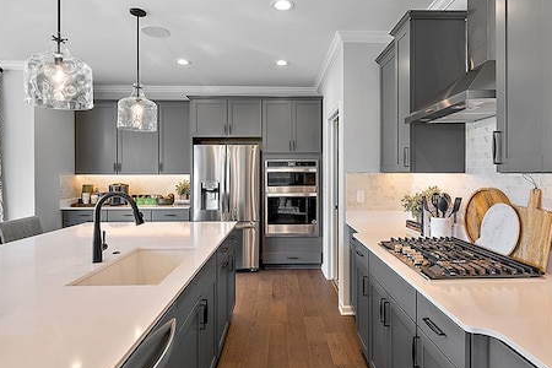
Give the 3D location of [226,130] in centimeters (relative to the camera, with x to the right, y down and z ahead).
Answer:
(-69, -74, 561)

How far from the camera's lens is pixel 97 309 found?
1.32m

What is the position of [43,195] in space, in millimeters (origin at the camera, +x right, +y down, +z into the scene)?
(-2850, 140, 5042)

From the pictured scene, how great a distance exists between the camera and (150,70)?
496 centimetres

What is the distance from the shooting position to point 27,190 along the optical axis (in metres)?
4.78

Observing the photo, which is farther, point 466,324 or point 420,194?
point 420,194

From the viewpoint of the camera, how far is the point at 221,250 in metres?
2.88

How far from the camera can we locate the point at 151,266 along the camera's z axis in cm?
246

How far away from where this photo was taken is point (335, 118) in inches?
175

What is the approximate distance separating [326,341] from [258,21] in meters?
2.64

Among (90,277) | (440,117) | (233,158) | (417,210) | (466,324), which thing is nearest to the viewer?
(466,324)

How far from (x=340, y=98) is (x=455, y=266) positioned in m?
2.35

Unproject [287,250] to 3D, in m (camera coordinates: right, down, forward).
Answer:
(0.17, 0.92, 5.56)

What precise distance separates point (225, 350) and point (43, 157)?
11.5 feet

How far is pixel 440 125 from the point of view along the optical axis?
2.73 meters

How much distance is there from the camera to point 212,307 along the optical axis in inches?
98.5

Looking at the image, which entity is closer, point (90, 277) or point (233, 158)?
point (90, 277)

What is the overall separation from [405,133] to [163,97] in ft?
13.7

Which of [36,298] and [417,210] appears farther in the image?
[417,210]

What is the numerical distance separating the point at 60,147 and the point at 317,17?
398cm

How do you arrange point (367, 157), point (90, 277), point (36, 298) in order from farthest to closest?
1. point (367, 157)
2. point (90, 277)
3. point (36, 298)

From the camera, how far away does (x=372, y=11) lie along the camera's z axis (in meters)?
3.10

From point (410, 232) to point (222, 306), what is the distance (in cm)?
151
